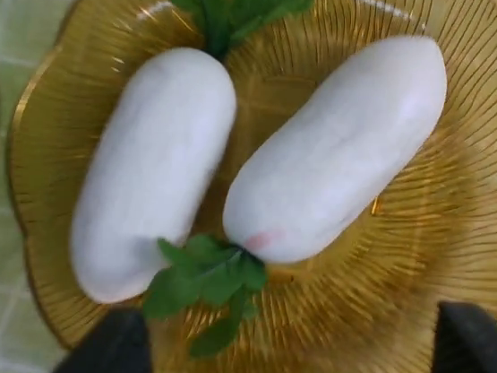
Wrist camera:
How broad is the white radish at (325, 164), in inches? Best guess: 1.9in.
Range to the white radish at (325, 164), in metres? Close to 0.333m.
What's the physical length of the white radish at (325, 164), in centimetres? Best guess, 11.9cm.
